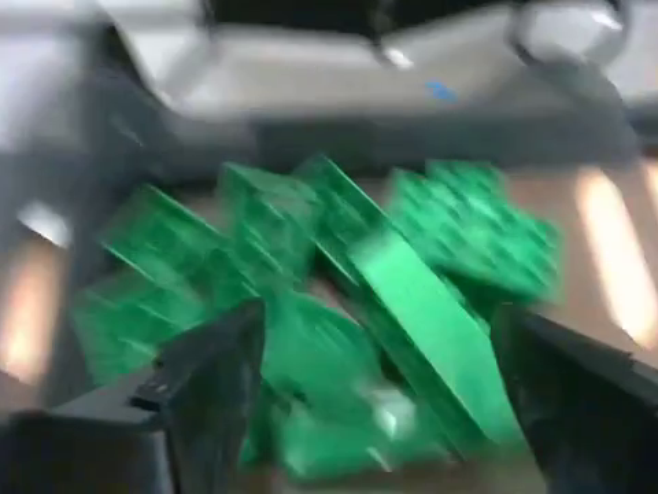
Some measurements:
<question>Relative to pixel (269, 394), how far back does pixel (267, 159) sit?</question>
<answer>2.0 inches</answer>
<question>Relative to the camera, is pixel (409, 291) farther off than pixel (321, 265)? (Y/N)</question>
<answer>N</answer>
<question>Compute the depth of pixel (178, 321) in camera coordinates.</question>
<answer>6.7 inches</answer>
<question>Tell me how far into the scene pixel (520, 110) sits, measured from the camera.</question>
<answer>6.6 inches</answer>
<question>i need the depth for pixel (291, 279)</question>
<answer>6.6 inches</answer>
